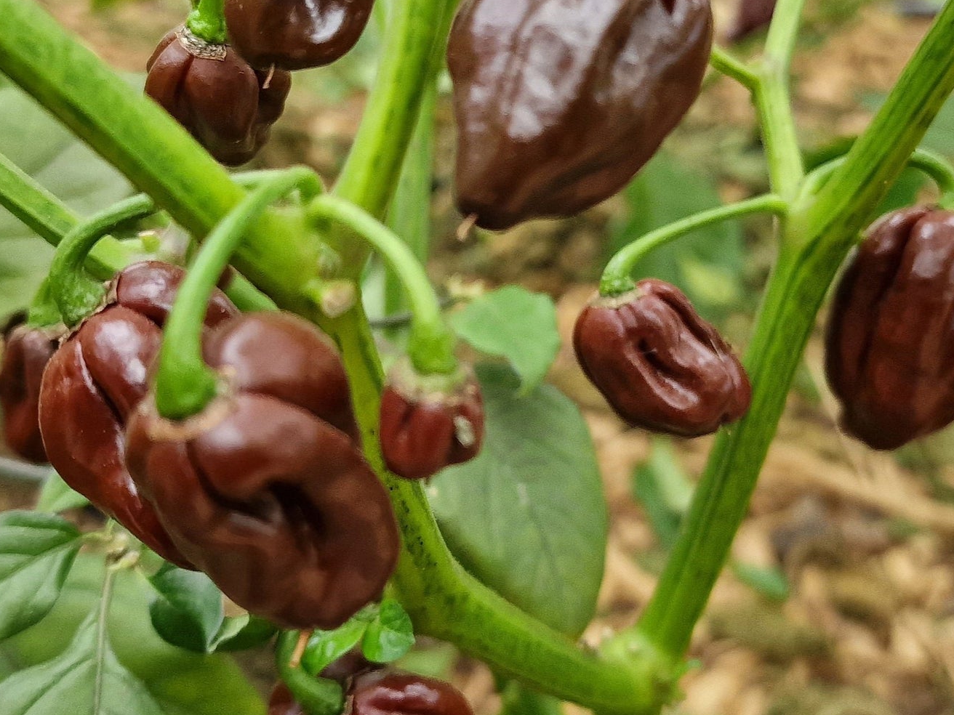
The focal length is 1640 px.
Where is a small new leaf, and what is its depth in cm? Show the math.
Pixel: (513, 330)
Endpoints: (470, 302), (554, 357)
Apparent span = √((554 - 470)² + (357 - 302)²) = 100 px
Actual span ≈ 2.0 cm
Distance from the camera = focal length · actual span / apparent span = 1640 · 2.0 / 100 = 32.8 cm
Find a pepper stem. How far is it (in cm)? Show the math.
Pixel: (195, 294)
Endpoints: (158, 412), (278, 172)
Apparent span = √((278 - 158)² + (412 - 172)²) = 268 px
Actual span ≈ 3.3 cm
Distance from the camera = focal length · actual span / apparent span = 1640 · 3.3 / 268 = 20.2 cm
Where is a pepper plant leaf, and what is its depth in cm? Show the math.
Pixel: (530, 503)
Endpoints: (502, 367), (555, 627)
Apparent span = √((555 - 502)² + (627 - 367)²) = 265 px
Actual span ≈ 5.2 cm
Distance from the camera = focal length · actual span / apparent span = 1640 · 5.2 / 265 = 32.2 cm
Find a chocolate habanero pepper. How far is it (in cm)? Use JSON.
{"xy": [571, 66], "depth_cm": 22.4}
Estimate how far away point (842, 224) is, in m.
0.28
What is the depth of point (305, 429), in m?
0.21
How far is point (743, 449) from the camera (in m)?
0.29
